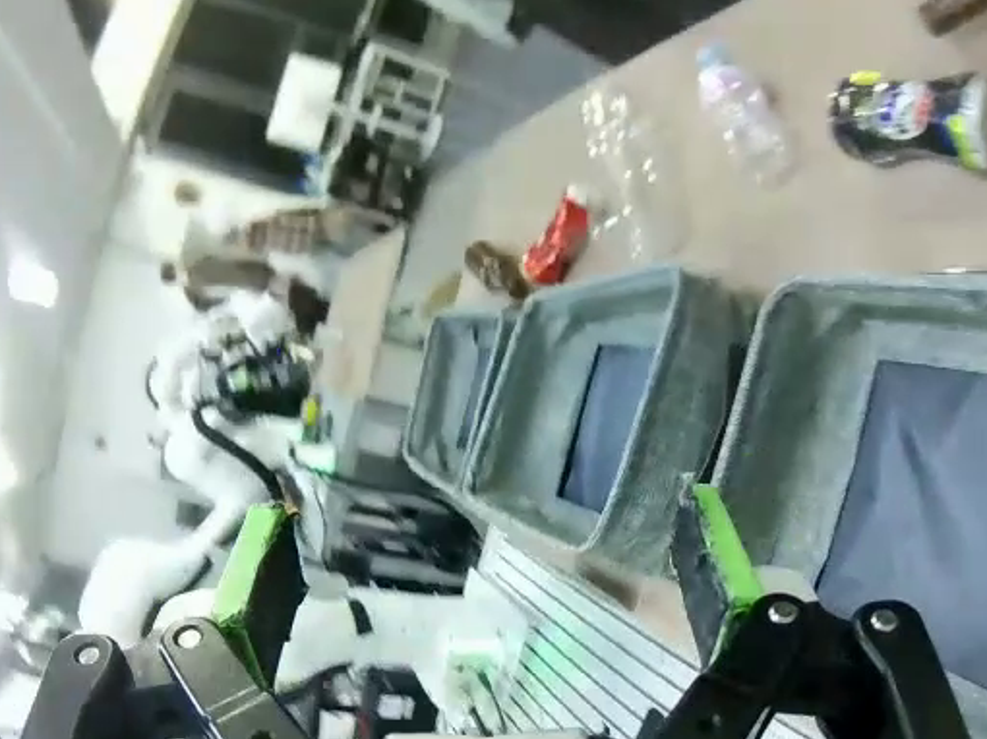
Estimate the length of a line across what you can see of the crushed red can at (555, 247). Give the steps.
Real size ≈ 11.7 cm
Edge pixels: (532, 283), (586, 202)
Size in pixels = sqrt((586 - 532)^2 + (283 - 202)^2) = 97 px
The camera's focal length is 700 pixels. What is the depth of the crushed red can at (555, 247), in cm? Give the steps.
Depth = focal length * real size / size in pixels = 700 * 11.7 / 97 = 84.4 cm
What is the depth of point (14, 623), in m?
3.86
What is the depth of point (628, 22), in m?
1.20
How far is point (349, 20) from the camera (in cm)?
524.1
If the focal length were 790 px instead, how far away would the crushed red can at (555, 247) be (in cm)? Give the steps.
Depth = focal length * real size / size in pixels = 790 * 11.7 / 97 = 95.3 cm
